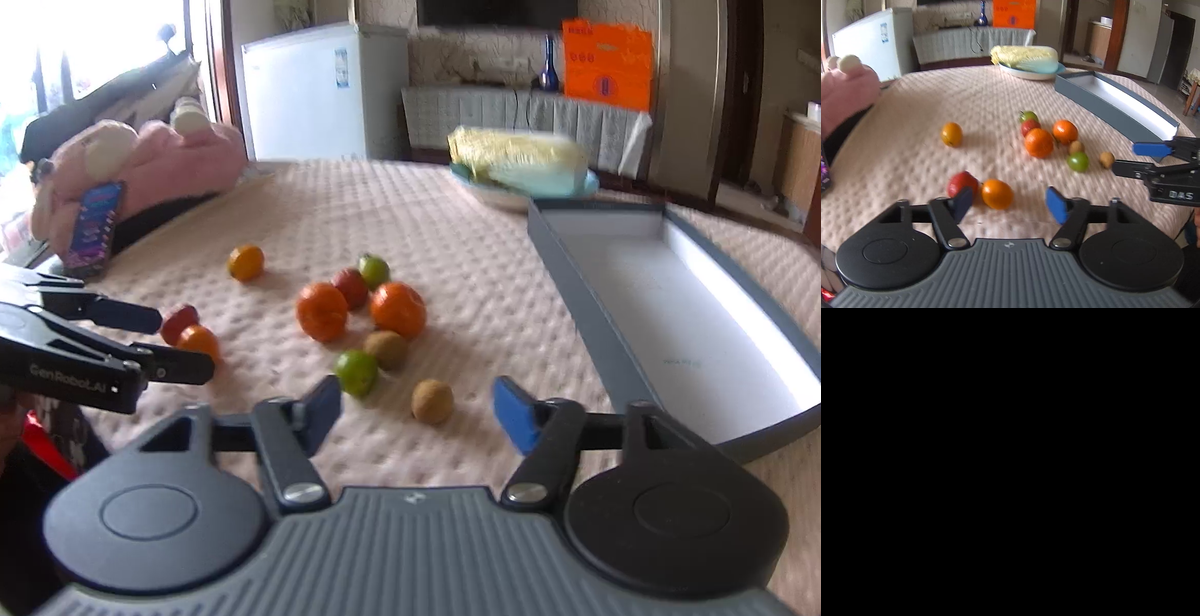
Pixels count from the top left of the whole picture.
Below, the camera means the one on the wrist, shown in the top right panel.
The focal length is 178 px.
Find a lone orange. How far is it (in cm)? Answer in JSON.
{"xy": [951, 133], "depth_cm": 23.7}
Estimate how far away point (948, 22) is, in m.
1.587
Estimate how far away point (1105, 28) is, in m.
2.206
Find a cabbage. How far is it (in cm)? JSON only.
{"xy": [1027, 59], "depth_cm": 45.0}
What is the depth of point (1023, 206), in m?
0.186
